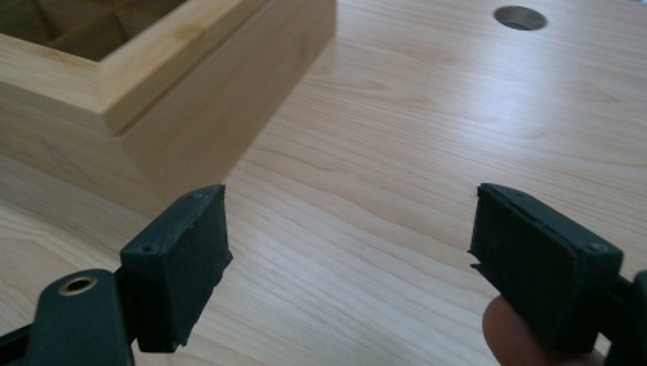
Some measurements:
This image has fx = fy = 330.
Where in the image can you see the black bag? I don't see any black bag in this image.
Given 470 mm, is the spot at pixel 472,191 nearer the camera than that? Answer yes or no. Yes
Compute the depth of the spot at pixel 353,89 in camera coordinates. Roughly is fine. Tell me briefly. Depth: 259 mm.
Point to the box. 176,98
